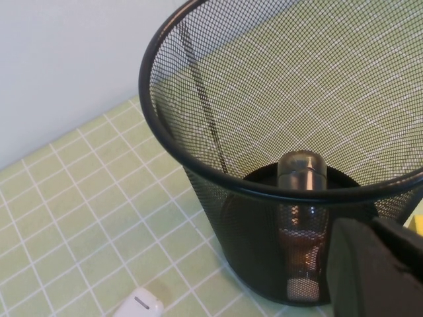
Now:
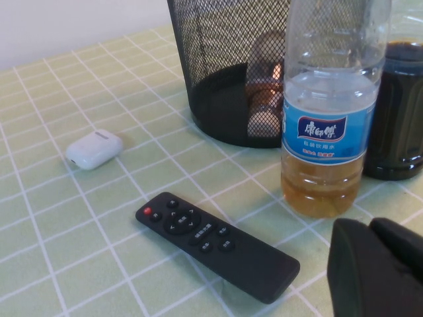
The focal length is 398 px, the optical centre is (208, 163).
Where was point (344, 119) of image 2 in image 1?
out of view
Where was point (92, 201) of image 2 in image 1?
out of view
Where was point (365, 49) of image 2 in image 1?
out of view
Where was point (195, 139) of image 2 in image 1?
[233, 290]
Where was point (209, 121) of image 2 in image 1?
[245, 276]
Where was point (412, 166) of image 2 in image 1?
out of view
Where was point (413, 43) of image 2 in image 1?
out of view
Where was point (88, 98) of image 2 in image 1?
[112, 217]
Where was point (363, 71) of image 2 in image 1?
out of view
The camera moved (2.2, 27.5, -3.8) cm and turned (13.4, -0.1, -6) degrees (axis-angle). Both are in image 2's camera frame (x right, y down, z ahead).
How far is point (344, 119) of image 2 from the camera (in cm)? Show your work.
Match in image 1: out of view, so can't triangulate
Depth by eye ≈ 26.9 cm
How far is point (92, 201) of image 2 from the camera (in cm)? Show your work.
Match in image 1: out of view, so can't triangulate
Depth by eye ≈ 38.3 cm
